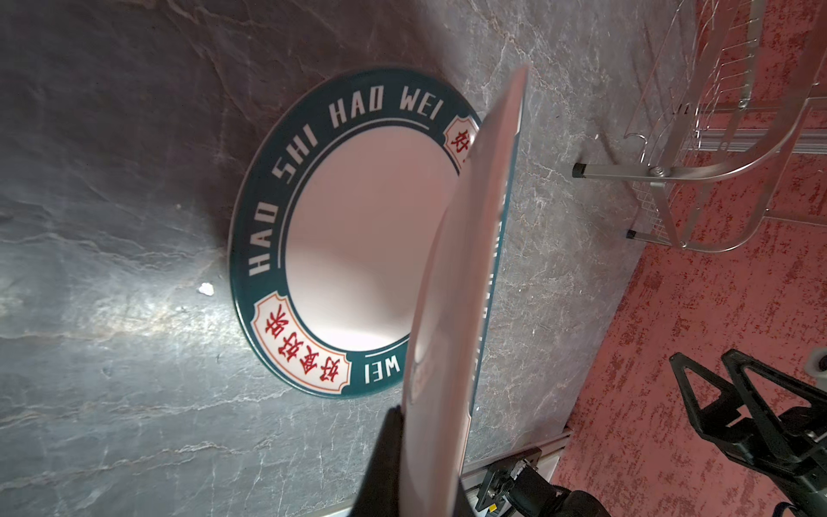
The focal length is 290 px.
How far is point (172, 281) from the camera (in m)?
0.131
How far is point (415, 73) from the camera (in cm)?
14.6
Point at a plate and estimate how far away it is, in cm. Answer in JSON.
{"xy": [349, 187], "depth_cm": 15.5}
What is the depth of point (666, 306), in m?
0.671
